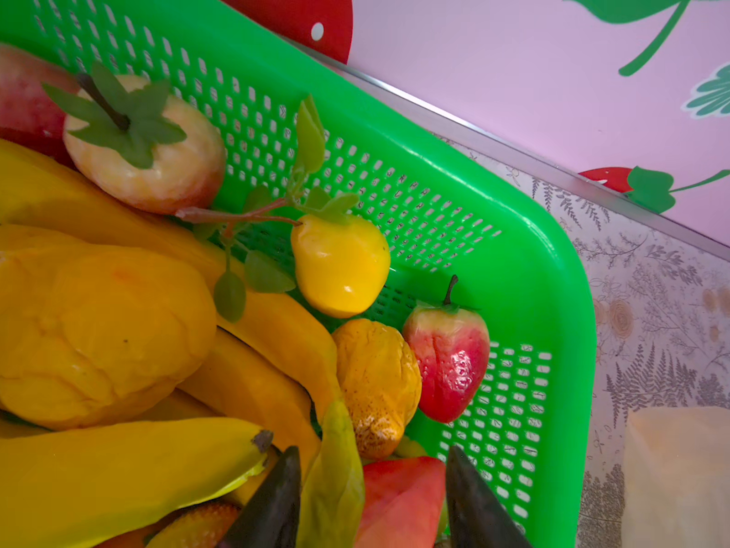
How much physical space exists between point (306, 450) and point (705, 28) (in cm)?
35.0

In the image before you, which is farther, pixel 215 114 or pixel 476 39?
pixel 476 39

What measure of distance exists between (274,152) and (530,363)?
190 millimetres

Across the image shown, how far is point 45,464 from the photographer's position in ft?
0.286

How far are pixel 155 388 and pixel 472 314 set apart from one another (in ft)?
0.548

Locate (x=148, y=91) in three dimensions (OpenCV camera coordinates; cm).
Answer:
(-8.9, -7.0, 13.2)

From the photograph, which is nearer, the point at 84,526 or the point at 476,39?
the point at 84,526

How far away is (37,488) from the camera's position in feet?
0.276

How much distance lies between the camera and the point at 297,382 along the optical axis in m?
0.148

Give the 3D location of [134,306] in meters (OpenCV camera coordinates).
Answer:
(-0.073, 0.010, 0.100)

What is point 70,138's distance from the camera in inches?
5.00

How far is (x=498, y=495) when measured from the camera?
0.550ft

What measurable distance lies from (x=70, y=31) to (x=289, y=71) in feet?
0.318

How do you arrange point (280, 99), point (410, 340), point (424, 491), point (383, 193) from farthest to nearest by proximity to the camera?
point (410, 340) → point (383, 193) → point (280, 99) → point (424, 491)

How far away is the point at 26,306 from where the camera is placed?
0.313ft

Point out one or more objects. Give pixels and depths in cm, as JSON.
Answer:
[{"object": "red-pink fruit", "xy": [400, 507], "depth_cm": 11.2}, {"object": "strawberry", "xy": [450, 366], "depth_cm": 18.6}]

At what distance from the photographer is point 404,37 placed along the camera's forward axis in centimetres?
24.9

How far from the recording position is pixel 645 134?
29.3 centimetres
